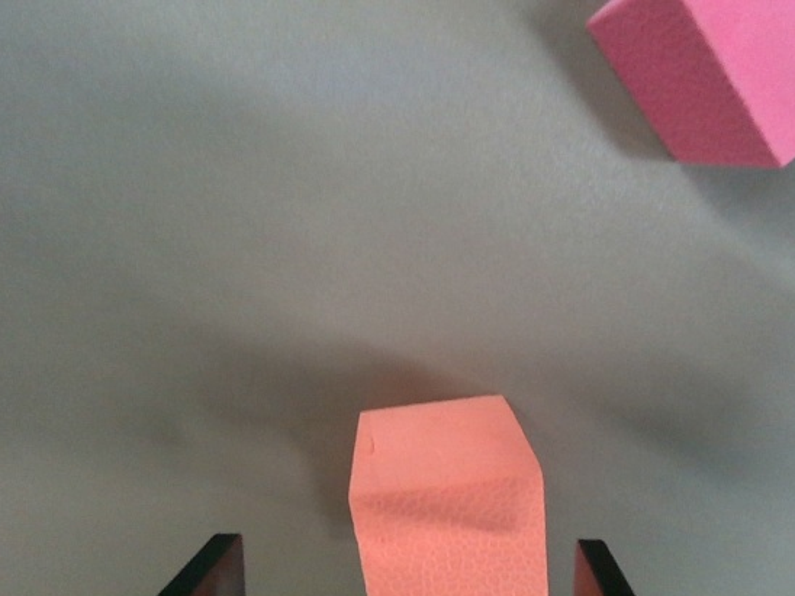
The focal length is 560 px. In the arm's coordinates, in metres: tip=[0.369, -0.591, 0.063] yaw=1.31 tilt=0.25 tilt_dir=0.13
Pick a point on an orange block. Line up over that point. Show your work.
Orange block: pixel (446, 496)
Going straight down, the gripper lands at: (409, 553)
Offset right in the image ≈ 0.011 m
Offset up in the image ≈ 0.020 m
Image right, in the arm's axes = (cos(yaw), sin(yaw)) = (cos(1.31), sin(1.31)) = (0.258, 0.966)
Image up, in the arm's axes = (-sin(yaw), cos(yaw)) = (-0.966, 0.258)
Move = offset right × image right + offset up × image up = 0.011 × (0.258, 0.966) + 0.020 × (-0.966, 0.258) = (-0.016, 0.016) m
New position = tip + move = (0.369, -0.591) + (-0.016, 0.016) = (0.353, -0.575) m
Distance to move = √((-0.016)² + 0.016²) = 0.023 m
Lined up already (within 0.02 m)? 0.023 ≥ 0.02, so no
